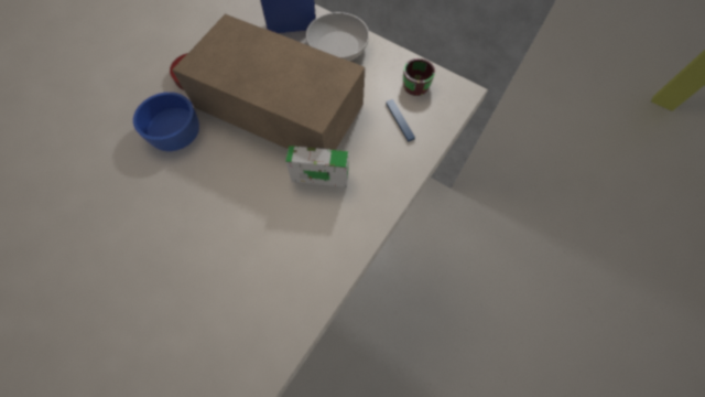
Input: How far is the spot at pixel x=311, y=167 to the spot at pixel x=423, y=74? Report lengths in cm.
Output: around 28 cm
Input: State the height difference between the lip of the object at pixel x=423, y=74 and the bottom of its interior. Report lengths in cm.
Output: around 3 cm
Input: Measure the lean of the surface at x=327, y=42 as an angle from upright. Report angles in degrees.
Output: around 90 deg
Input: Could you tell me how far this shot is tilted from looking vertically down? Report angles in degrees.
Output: around 25 deg
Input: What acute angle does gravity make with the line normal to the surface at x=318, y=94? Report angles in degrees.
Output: around 0 deg
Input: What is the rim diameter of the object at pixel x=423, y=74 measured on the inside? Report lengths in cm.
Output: around 5 cm
